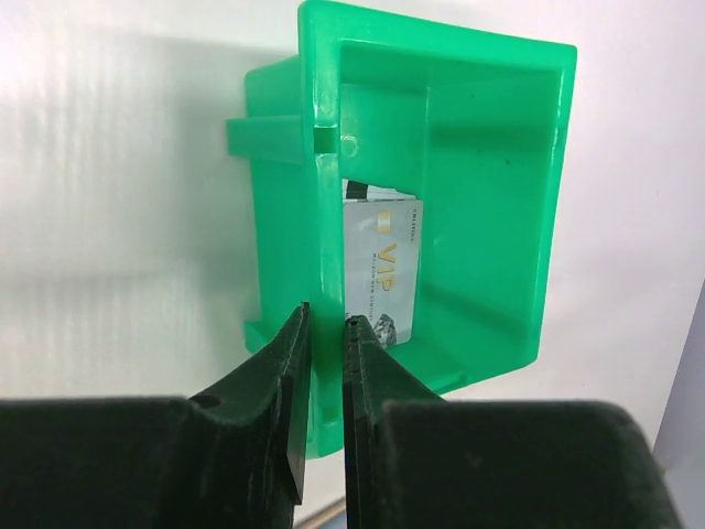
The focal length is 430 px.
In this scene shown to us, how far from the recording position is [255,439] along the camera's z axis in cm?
5.6

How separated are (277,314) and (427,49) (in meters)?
0.119

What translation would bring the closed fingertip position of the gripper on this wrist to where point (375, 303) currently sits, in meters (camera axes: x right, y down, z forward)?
(0.017, -0.001, 0.084)

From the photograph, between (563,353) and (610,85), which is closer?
(610,85)

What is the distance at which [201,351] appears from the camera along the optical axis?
7.77 inches

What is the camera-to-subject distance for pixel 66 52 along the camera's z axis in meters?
0.144

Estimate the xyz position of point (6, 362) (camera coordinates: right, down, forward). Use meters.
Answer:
(-0.129, 0.034, 0.157)

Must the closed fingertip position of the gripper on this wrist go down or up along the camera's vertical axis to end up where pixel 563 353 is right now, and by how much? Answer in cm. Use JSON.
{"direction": "down", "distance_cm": 5.5}

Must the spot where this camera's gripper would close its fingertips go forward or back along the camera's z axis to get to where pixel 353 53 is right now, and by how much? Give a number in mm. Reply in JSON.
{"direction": "back", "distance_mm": 20}

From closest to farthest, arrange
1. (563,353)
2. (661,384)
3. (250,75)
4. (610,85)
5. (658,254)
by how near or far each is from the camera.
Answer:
1. (250,75)
2. (610,85)
3. (563,353)
4. (658,254)
5. (661,384)

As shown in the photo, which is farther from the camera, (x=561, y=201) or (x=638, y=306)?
(x=638, y=306)

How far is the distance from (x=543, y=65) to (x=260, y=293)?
15.1 centimetres

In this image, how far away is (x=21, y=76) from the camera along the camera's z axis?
0.140 m

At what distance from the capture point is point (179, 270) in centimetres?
18.3

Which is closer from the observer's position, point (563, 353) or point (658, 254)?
point (563, 353)

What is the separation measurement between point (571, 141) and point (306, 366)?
28.5 cm

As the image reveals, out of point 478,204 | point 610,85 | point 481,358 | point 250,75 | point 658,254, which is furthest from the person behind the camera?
point 658,254

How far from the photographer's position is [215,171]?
0.181 m

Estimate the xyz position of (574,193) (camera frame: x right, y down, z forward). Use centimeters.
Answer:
(16.8, -5.9, 32.9)

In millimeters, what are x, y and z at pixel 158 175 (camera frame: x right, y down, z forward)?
(-78, -37, 169)

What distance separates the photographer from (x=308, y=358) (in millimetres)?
118

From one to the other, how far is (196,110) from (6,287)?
0.094 meters

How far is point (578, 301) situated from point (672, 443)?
406 mm

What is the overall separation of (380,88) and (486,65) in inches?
2.50

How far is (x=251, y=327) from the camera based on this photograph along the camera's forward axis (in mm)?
197

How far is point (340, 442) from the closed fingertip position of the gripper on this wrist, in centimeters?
4.2

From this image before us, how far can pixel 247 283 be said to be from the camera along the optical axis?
20.1 centimetres
